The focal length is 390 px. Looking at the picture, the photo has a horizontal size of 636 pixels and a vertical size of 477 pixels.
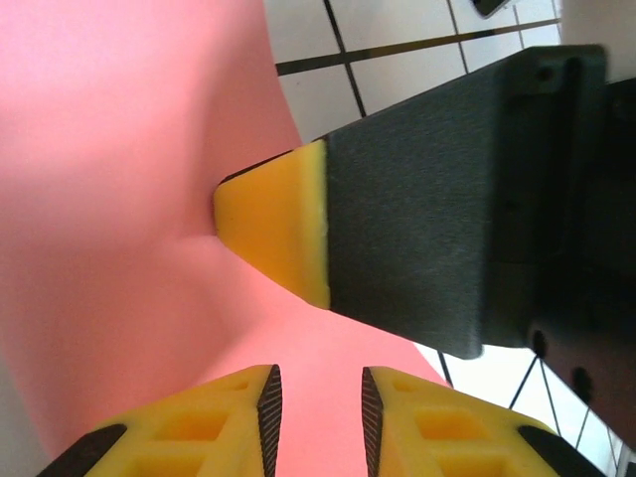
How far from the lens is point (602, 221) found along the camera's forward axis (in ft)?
0.238

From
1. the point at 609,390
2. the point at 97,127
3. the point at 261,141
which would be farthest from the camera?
the point at 261,141

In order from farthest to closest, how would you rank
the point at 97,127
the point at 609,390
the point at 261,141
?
the point at 261,141 → the point at 97,127 → the point at 609,390

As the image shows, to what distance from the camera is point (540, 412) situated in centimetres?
25.1

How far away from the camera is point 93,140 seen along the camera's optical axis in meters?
0.088

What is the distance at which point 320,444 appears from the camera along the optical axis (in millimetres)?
126

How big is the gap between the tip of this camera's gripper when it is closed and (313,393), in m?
0.035

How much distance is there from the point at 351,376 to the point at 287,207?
8.0 cm

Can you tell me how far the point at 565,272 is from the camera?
81 mm

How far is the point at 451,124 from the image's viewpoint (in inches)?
2.84

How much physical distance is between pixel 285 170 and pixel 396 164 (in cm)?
2.2

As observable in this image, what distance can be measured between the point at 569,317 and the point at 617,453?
1.370 ft

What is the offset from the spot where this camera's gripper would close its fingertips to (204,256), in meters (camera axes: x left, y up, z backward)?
(0.031, 0.030, -0.010)

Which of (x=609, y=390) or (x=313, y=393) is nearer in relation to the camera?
(x=609, y=390)

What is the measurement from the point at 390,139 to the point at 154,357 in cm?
7.3

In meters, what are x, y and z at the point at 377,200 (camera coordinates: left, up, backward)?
(-0.012, 0.008, -0.077)

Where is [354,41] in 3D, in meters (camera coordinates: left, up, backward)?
(-0.015, 0.077, -0.151)

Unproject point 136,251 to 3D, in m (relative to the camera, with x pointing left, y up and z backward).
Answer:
(0.042, -0.003, -0.092)

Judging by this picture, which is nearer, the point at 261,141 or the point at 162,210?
the point at 162,210

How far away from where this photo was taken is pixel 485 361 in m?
0.204

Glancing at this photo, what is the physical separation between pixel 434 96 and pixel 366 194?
0.071 feet

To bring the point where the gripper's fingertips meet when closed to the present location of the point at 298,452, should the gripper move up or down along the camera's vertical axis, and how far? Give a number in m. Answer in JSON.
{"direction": "down", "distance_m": 0.031}

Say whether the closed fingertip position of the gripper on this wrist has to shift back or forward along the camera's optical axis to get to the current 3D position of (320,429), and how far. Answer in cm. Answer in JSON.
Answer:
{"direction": "forward", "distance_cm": 3.3}

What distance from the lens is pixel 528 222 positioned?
81mm

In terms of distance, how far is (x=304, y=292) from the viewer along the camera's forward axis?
8.3cm

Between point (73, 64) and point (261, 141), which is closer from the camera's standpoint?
point (73, 64)

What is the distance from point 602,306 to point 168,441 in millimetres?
77
